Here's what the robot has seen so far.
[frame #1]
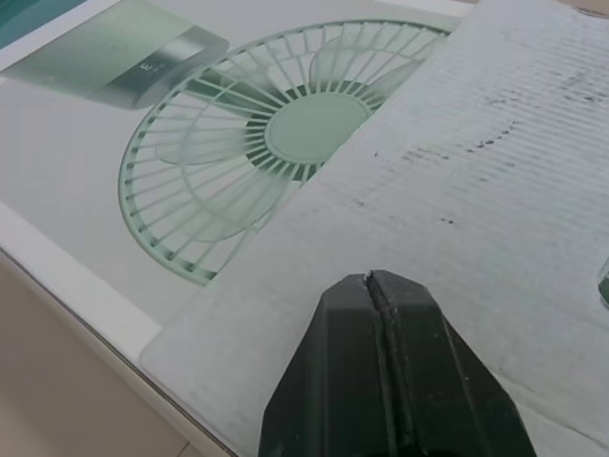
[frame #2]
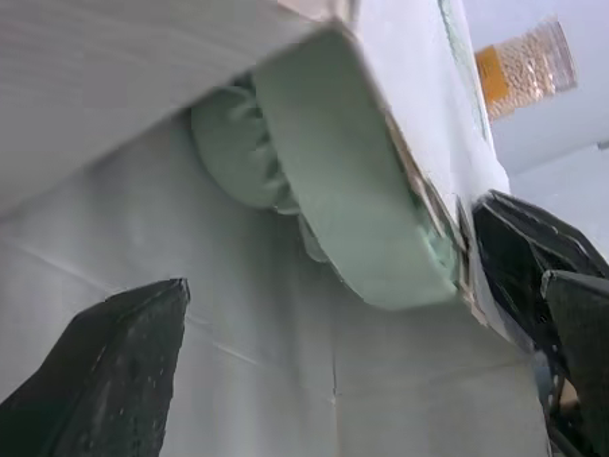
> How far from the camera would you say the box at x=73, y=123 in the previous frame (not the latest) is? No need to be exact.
Estimated at 165 millimeters.
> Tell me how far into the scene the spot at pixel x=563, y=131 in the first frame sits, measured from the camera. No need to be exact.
The depth is 116 millimeters.
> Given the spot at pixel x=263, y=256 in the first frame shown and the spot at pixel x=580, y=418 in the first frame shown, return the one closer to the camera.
Should be the spot at pixel x=580, y=418 in the first frame shown.
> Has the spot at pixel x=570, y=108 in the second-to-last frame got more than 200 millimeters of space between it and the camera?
No.
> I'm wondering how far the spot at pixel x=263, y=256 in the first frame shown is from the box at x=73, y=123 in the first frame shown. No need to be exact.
My estimate is 89 millimeters.
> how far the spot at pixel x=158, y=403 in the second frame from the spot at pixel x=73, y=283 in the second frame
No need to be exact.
It comes to 44 millimeters.
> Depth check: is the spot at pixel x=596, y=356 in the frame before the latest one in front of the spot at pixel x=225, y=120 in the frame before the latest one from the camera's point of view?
Yes.
